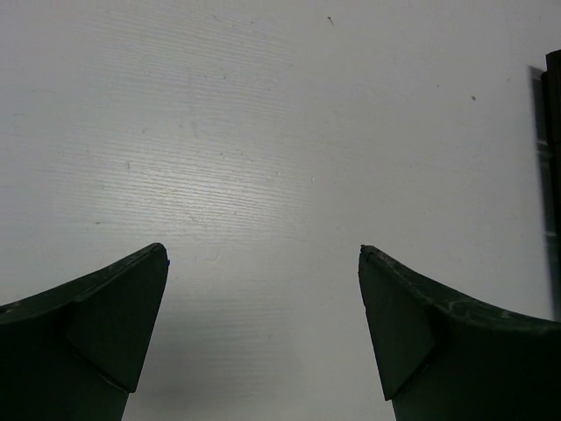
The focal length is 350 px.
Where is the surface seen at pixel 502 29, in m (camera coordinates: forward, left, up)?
(0.456, -0.306, 0.247)

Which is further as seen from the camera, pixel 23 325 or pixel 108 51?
pixel 108 51

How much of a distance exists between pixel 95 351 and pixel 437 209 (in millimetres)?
373

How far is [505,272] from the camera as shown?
0.40 metres

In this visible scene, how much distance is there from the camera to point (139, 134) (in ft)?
0.94

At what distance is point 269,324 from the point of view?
0.998ft

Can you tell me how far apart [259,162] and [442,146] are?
8.78 inches

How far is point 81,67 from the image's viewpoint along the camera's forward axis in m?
0.28

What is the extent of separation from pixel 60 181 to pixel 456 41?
46.5cm

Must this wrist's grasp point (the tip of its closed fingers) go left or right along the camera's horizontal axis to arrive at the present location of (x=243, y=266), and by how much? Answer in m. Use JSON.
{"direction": "left", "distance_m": 0.022}

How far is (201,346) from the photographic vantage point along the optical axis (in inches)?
11.16

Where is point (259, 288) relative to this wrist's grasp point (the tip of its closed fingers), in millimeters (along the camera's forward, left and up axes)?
(156, 8, -50)

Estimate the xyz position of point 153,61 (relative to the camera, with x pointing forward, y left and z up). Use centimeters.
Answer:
(29.9, 10.5, 13.3)

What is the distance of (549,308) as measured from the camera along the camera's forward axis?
42.0 centimetres

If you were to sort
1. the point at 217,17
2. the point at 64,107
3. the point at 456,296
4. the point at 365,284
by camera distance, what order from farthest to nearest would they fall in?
the point at 217,17
the point at 64,107
the point at 365,284
the point at 456,296

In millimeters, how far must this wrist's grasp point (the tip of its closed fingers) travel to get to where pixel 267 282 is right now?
165

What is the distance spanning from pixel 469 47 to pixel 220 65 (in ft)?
1.07

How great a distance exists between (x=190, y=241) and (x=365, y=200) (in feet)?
0.59

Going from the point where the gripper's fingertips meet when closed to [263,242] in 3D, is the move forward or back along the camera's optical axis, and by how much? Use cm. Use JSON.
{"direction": "forward", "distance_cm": 16.2}

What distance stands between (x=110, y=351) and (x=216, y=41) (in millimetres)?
298

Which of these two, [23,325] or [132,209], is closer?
[23,325]

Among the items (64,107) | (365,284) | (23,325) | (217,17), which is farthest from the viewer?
(217,17)

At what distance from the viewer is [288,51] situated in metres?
0.34

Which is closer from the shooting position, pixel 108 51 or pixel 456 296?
pixel 456 296

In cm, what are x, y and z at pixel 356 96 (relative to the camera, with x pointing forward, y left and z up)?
(36.4, -8.7, 12.4)

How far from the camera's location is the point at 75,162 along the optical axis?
270 mm

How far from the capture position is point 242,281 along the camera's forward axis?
0.30 meters
